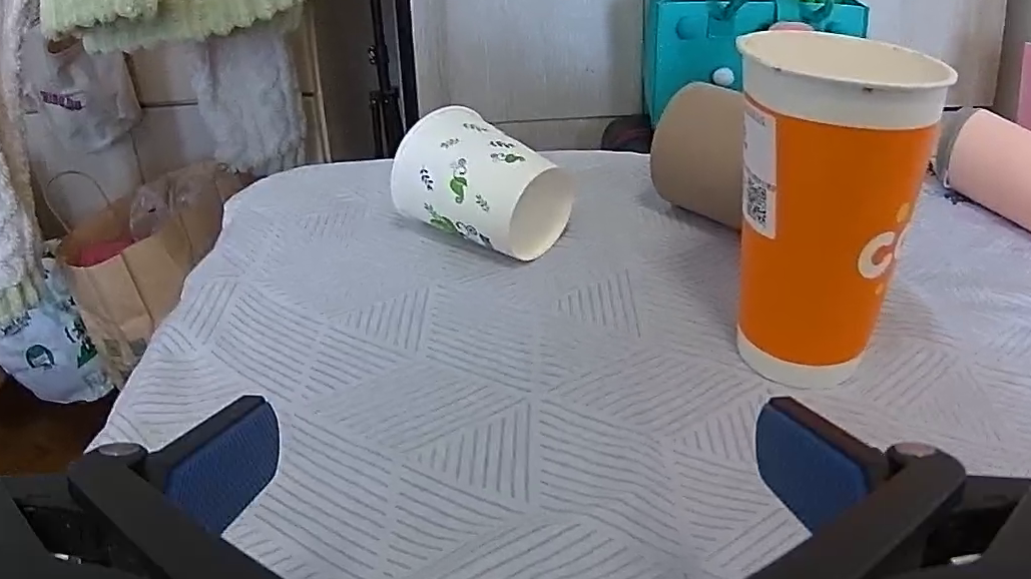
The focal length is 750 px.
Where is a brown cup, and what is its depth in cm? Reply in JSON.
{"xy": [696, 157], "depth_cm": 40.1}
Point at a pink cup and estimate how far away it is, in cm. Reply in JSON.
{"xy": [1022, 187], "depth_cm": 39.3}
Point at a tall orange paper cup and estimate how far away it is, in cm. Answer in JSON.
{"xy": [832, 212], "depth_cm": 25.2}
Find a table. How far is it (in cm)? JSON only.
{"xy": [501, 393], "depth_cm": 29.9}
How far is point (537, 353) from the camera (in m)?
0.322
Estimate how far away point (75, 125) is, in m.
1.144
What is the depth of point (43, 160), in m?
1.211
